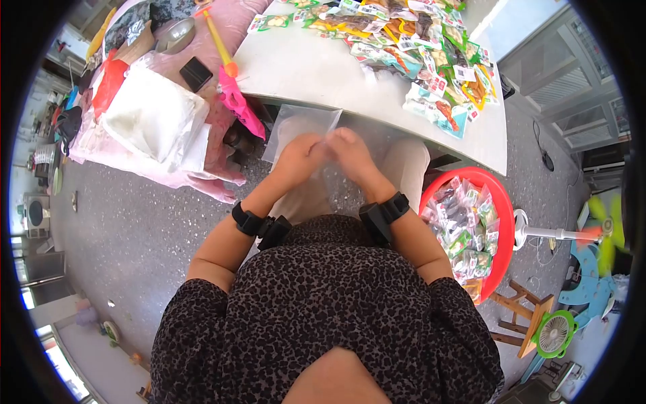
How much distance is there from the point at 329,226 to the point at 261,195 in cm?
14.8

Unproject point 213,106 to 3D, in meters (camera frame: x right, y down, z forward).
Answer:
(-0.322, -0.281, 0.493)

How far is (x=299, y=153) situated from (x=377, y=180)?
136 mm

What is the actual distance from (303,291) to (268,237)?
15.5cm

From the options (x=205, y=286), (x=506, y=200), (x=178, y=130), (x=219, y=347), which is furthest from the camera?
(x=506, y=200)

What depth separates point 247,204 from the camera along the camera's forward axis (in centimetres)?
31.4

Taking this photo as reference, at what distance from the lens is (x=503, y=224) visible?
2.339 ft

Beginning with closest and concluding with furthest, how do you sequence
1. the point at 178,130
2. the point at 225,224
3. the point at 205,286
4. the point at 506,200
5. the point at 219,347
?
1. the point at 219,347
2. the point at 205,286
3. the point at 225,224
4. the point at 178,130
5. the point at 506,200

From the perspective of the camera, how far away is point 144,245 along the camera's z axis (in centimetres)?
88.4

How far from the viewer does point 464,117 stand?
0.385 metres

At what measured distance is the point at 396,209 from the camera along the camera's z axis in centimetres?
33.0

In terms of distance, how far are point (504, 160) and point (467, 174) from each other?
355 mm

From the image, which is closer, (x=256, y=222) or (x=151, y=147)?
(x=256, y=222)

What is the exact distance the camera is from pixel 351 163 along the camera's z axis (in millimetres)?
328

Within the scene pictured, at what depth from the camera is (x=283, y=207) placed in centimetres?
43.0

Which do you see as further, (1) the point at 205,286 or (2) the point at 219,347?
(1) the point at 205,286

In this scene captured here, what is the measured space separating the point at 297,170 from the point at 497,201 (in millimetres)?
961

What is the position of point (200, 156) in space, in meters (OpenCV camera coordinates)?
(-0.330, -0.122, 0.469)

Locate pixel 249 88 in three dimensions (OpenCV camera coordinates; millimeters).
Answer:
(-175, -270, 411)

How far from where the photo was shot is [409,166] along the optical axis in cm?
43.4

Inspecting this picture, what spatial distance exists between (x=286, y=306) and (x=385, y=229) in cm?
20.4

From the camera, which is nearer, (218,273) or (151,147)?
(218,273)

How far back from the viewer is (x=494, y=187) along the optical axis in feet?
2.360
